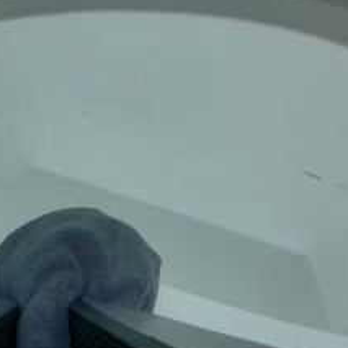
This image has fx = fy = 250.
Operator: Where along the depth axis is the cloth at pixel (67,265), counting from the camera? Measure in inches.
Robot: About 3.8in
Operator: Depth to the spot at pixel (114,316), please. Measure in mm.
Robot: About 87mm
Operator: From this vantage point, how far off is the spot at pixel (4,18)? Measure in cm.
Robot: About 69.8cm
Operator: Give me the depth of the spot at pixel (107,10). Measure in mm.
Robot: About 676mm
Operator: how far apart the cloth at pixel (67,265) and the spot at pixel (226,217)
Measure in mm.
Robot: About 757mm
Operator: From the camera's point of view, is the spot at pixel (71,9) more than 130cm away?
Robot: No
